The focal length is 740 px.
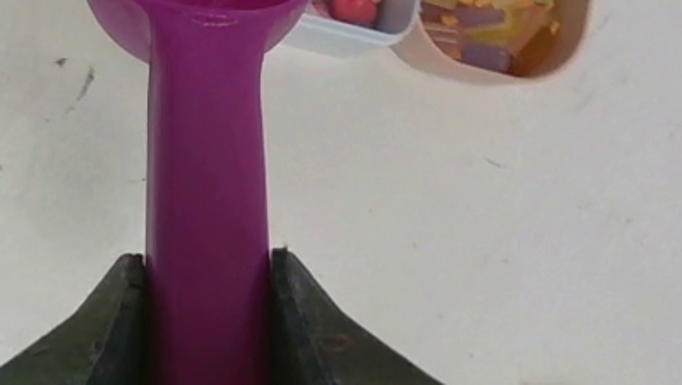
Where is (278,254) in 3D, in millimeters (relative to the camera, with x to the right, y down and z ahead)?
(-12, 12, 140)

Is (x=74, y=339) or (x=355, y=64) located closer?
(x=74, y=339)

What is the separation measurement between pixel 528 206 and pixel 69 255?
260 mm

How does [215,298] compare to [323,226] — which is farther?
[323,226]

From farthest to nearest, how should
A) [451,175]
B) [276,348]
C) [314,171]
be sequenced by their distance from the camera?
1. [451,175]
2. [314,171]
3. [276,348]

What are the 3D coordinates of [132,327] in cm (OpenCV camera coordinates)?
(-3.0, 1.9, 10.2)

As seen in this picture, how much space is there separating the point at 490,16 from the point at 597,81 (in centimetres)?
9.6

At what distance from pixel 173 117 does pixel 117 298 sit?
0.034 meters

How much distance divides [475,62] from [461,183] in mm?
70

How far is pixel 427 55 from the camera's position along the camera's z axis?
388mm

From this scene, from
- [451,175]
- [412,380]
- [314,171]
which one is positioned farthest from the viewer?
[451,175]

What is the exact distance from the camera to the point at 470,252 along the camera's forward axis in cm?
43.8

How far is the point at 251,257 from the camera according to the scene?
0.407 feet

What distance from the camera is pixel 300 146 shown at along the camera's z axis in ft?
1.306

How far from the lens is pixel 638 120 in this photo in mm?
473

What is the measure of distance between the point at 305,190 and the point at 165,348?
0.931ft

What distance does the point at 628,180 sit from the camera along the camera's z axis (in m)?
0.473

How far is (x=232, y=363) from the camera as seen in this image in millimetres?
120

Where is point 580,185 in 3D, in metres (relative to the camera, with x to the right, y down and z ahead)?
(0.137, -0.004, 0.461)

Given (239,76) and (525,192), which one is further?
(525,192)

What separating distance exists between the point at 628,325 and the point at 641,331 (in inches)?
0.42

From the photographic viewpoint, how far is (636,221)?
47.7cm

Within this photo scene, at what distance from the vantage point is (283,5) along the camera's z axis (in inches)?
5.32
